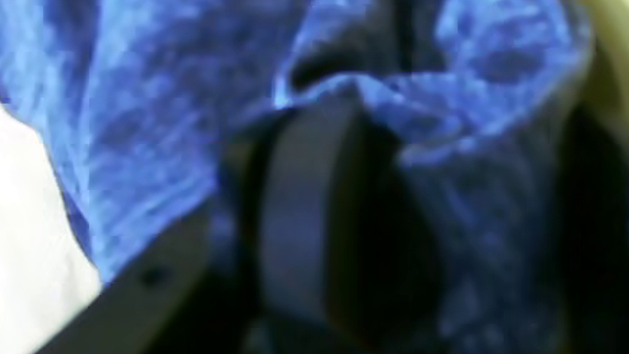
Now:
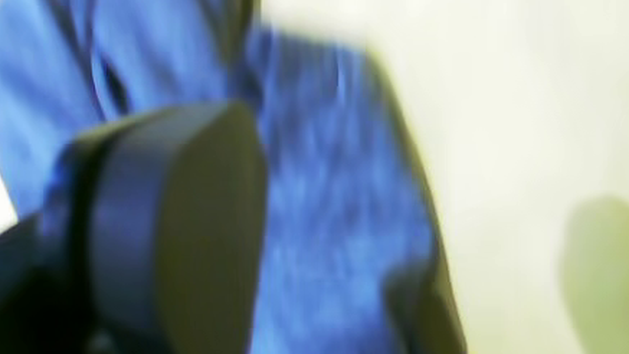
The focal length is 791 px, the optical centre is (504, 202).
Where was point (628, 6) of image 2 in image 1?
out of view
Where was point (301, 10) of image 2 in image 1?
out of view
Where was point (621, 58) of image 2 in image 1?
out of view
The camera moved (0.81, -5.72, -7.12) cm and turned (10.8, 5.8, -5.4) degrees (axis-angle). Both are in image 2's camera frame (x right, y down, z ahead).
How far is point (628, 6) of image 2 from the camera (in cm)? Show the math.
In image 1: out of view, so can't triangulate
Depth: about 16.8 cm
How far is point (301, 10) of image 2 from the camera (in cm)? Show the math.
In image 1: out of view, so can't triangulate
Depth: about 23.2 cm
